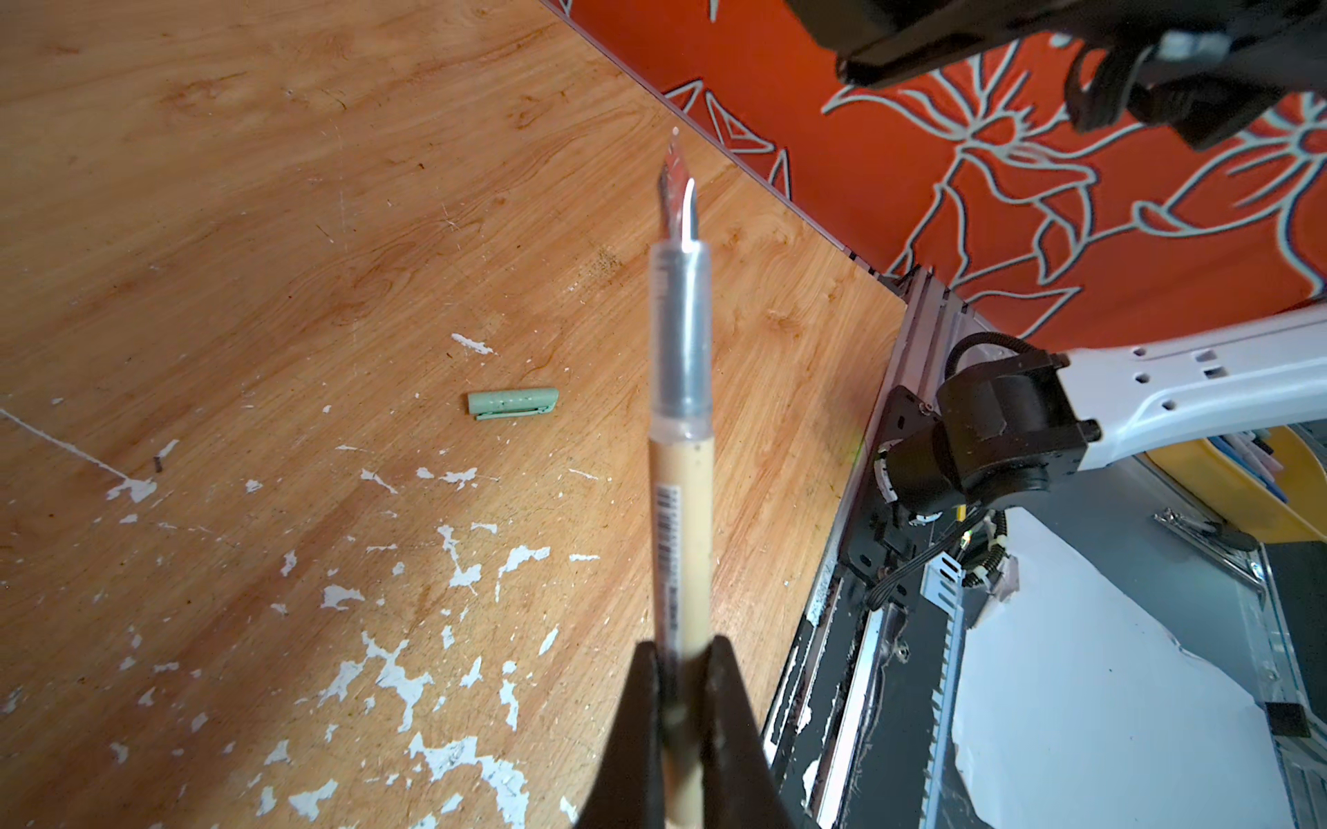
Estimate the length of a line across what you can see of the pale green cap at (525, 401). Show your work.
Real size ≈ 5.7 cm
Endpoints: (468, 407), (558, 399)
Size in pixels = √((558 − 468)² + (407 − 399)²) = 90 px
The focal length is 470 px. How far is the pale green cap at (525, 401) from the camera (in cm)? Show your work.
Depth = focal length × real size ÷ size in pixels = 470 × 5.7 ÷ 90 = 29.8 cm
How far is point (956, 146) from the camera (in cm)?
50.8
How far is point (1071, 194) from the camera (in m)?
0.49
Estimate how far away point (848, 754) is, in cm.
30.1
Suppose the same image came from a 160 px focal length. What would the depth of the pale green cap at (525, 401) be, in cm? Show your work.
Depth = focal length × real size ÷ size in pixels = 160 × 5.7 ÷ 90 = 10.1 cm
